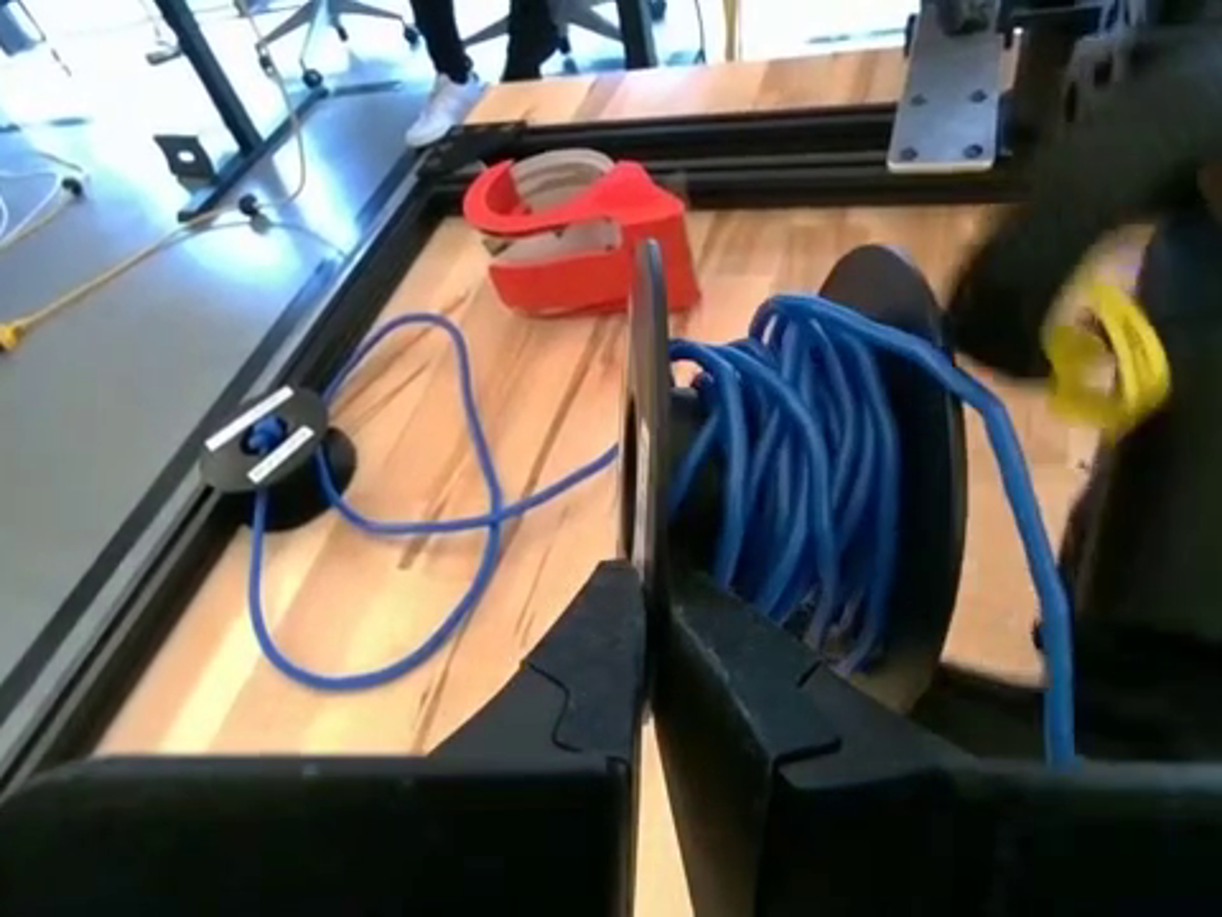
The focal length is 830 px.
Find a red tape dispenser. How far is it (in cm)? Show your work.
Location: (563, 205)
Endpoints: (488, 236), (684, 227)
Apparent span = sqrt((684 - 488)**2 + (236 - 227)**2) = 196 px
Physical span ~ 10.1 cm
Depth = focal length * physical span / apparent span = 830 * 10.1 / 196 = 42.8 cm
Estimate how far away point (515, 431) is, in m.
0.410
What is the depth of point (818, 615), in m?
0.114
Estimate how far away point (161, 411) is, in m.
2.071
